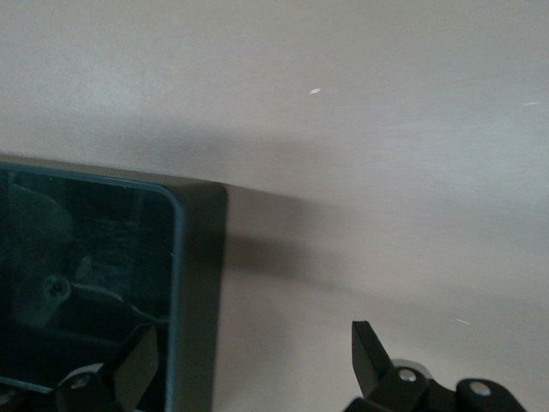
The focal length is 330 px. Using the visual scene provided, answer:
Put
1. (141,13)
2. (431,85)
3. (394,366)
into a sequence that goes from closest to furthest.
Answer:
1. (394,366)
2. (431,85)
3. (141,13)

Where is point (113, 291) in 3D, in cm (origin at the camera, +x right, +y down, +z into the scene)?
(-13.4, 6.9, 27.0)

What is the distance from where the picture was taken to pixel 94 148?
26.7 centimetres

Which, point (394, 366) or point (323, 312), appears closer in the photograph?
point (394, 366)

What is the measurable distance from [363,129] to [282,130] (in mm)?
56

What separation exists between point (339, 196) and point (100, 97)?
20.1 cm

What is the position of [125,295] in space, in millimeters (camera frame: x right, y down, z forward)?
(-123, 72, 269)

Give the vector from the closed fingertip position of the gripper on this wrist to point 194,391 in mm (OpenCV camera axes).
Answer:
(-41, 56, 43)

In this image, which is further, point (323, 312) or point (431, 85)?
point (323, 312)

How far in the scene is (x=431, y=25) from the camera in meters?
0.21

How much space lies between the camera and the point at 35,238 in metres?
0.28

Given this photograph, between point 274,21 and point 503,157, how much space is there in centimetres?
17.9

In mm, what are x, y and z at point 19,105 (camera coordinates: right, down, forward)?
(-213, -85, 273)

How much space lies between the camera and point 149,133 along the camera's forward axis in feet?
0.84

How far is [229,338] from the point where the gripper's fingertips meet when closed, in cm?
12.2

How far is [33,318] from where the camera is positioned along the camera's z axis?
0.29 meters

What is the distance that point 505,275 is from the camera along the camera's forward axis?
228 millimetres

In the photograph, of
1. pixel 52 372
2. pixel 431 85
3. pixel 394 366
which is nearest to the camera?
pixel 394 366

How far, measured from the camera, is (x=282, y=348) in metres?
0.27

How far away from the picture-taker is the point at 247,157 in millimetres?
246

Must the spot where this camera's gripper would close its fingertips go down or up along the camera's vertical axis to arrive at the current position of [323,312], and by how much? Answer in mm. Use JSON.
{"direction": "down", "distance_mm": 21}

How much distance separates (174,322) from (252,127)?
14.3cm

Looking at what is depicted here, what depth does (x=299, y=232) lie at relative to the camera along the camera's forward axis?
248 millimetres

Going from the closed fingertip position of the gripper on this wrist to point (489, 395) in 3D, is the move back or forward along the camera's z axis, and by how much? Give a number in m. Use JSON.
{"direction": "back", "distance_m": 0.073}

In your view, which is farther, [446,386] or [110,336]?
[110,336]

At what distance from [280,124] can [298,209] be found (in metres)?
0.06

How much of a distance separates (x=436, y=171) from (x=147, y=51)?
227mm
